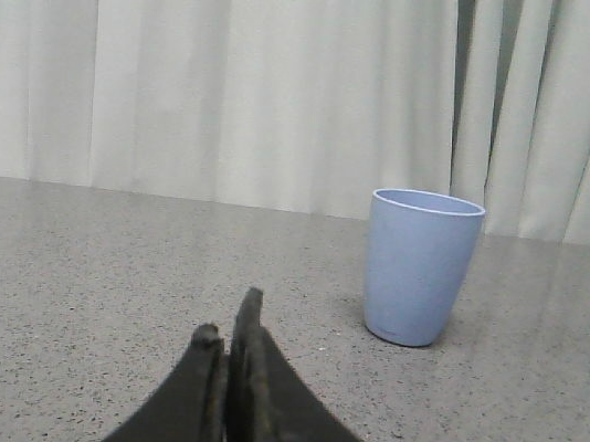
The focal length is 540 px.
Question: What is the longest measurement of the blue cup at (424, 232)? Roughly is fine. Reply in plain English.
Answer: In real life, the blue cup at (424, 232) is about 121 millimetres long.

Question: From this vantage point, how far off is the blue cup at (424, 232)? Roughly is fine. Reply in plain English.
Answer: The blue cup at (424, 232) sits 365 millimetres from the camera.

